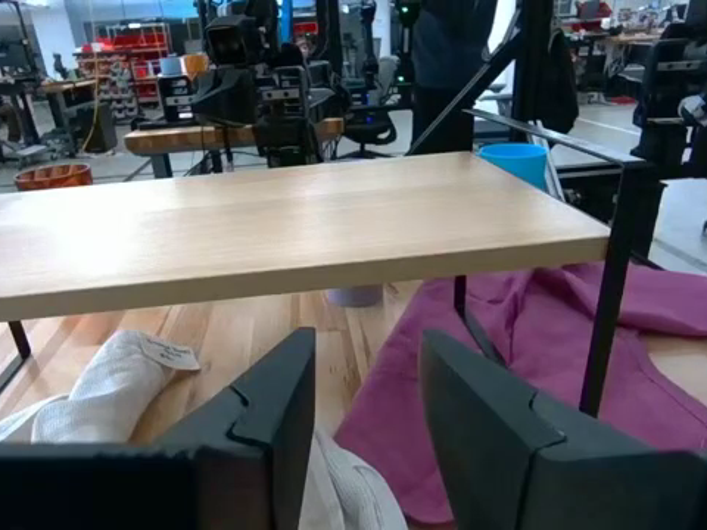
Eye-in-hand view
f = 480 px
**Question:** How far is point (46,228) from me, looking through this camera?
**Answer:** I'd estimate 27 cm.

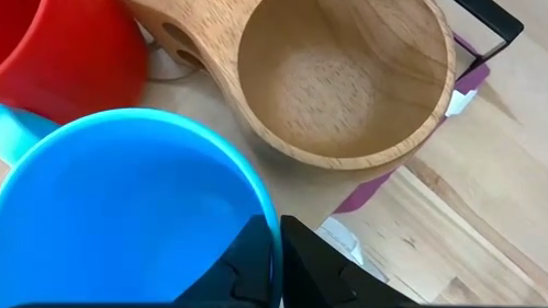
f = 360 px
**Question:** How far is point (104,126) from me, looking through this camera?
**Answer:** I'd estimate 10 cm.

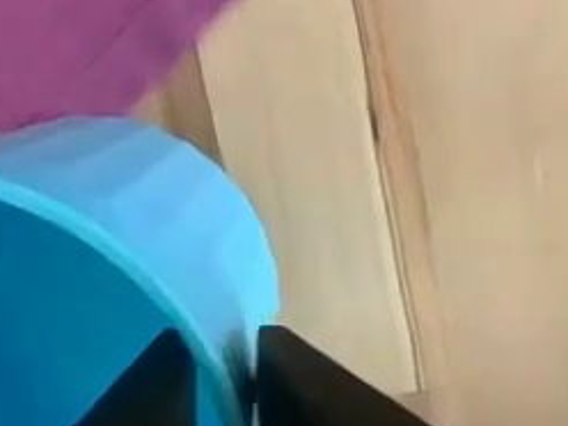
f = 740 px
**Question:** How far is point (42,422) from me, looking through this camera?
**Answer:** I'd estimate 17 cm.

